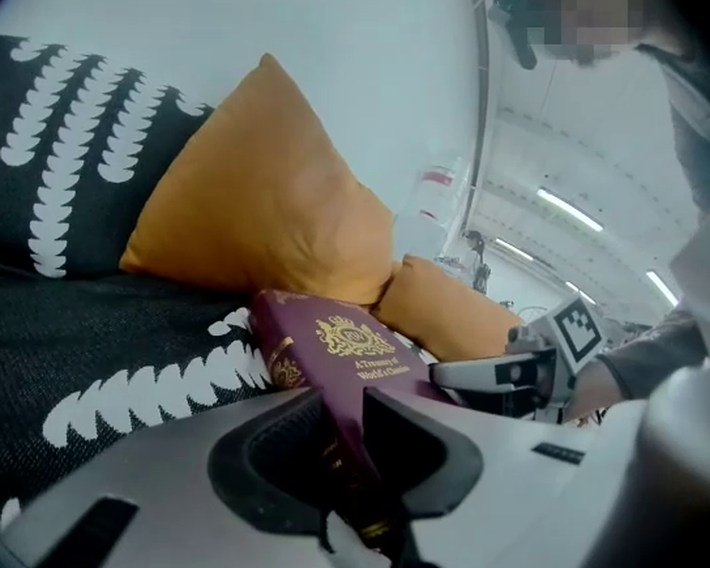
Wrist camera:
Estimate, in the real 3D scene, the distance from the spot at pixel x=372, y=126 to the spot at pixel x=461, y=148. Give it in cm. About 168.1 centimeters.
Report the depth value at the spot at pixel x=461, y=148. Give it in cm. Somewhere near 168.0 centimeters.
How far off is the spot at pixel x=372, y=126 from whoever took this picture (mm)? 612 millimeters or so.
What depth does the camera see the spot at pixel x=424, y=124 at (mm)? Maybe 909 millimeters.
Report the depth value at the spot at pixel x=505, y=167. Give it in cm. The depth is 250.9 centimeters.
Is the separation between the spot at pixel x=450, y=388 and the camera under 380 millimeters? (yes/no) Yes
